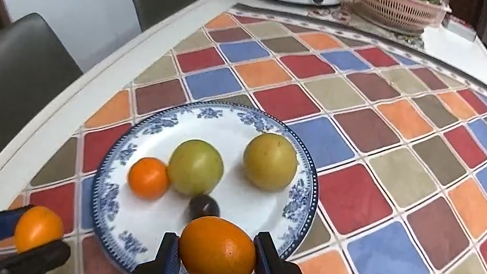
Question: Were the photo printed and hung upside down on a wall, which of the small yellow fruit at x=270, y=154 or the dark fruit at x=201, y=206 would be seen nearer the ceiling?
(A) the small yellow fruit
(B) the dark fruit
Answer: B

Question: If this image were split down the middle into two tiles, which tile would lack the part of the blue-and-white patterned plate at x=129, y=224, left or right?
(A) right
(B) left
Answer: A

